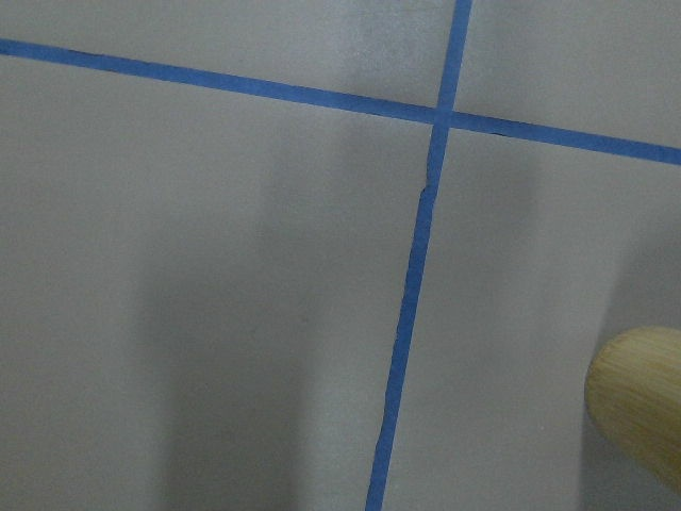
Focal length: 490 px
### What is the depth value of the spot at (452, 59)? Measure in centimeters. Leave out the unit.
30.7

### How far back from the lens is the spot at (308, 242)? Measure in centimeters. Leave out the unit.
31.0

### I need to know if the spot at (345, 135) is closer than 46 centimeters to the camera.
Yes

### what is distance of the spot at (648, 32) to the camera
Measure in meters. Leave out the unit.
0.304

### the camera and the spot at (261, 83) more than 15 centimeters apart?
Yes

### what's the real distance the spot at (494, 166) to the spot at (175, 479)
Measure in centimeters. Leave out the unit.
28.3

